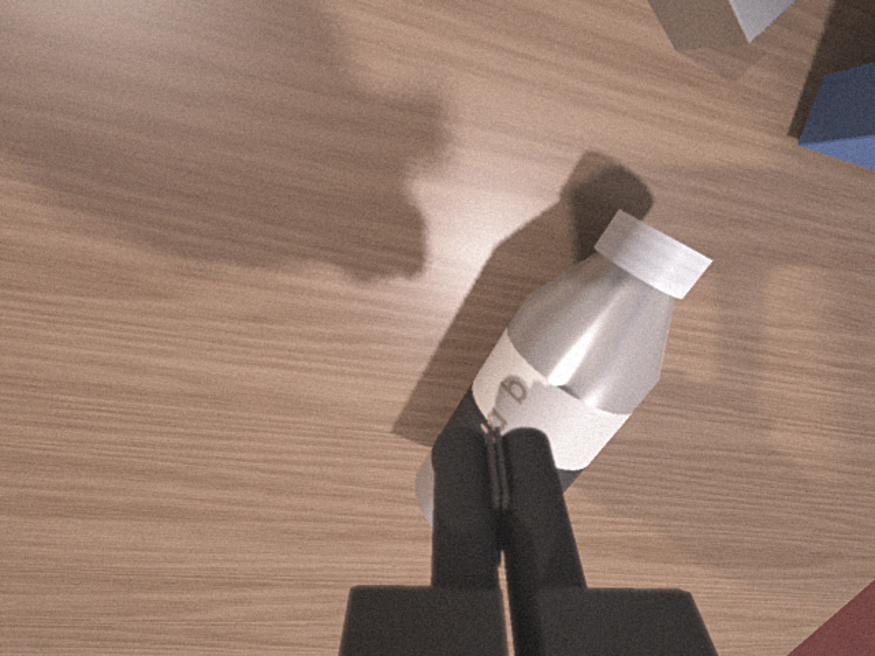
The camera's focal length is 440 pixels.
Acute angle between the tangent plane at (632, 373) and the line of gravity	66°
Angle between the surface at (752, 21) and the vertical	89°
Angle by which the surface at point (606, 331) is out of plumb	52°
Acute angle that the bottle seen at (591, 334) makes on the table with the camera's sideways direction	64°
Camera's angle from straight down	30°
